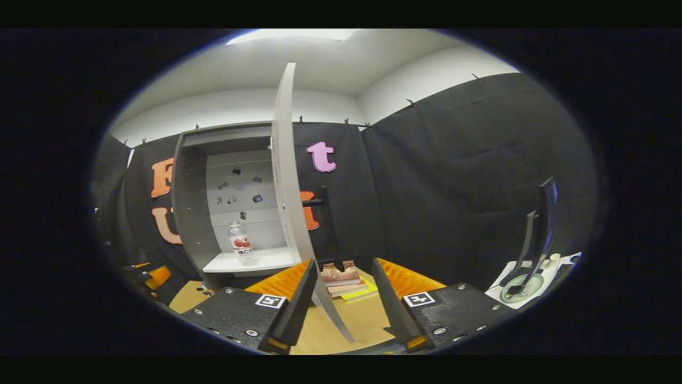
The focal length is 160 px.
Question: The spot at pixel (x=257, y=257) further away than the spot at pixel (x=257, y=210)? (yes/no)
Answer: no

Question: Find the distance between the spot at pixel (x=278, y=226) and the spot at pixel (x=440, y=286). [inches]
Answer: ~30.9 in

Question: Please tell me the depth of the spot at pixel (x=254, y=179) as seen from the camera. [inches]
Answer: ~28.3 in

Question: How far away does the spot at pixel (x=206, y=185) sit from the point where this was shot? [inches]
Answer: ~23.1 in

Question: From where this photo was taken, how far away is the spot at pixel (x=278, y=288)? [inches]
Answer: ~3.5 in

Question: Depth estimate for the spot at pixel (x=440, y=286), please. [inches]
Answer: ~3.1 in

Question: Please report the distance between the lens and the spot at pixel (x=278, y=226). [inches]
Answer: ~30.0 in

